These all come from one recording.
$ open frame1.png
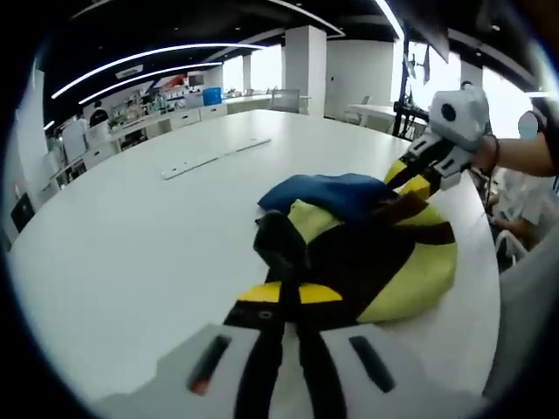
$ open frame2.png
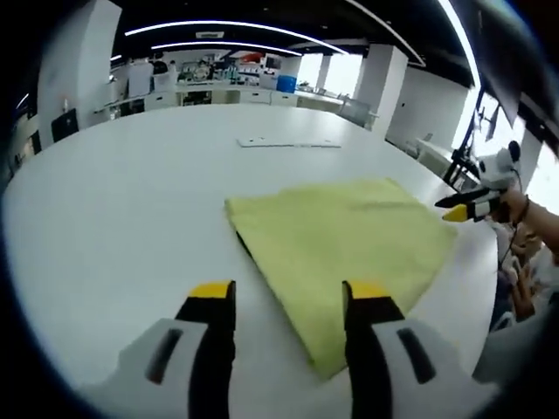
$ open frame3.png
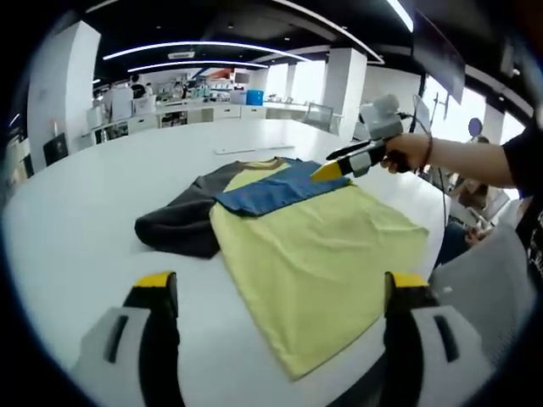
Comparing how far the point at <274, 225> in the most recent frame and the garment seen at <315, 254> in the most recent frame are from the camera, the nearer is the garment seen at <315, 254> in the most recent frame.
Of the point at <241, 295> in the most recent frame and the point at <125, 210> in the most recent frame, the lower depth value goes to the point at <241, 295> in the most recent frame.
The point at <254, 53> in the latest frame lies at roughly 4734 millimetres from the camera.
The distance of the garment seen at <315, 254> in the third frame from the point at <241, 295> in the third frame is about 115 millimetres.
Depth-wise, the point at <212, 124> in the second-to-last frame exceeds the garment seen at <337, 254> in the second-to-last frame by 304 millimetres.
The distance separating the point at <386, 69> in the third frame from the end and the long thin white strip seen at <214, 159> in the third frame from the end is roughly 4751 millimetres.
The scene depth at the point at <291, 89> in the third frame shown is 5318 millimetres.
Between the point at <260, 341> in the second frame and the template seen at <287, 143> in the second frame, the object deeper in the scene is the template seen at <287, 143> in the second frame.
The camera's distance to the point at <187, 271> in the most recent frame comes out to 189 millimetres.
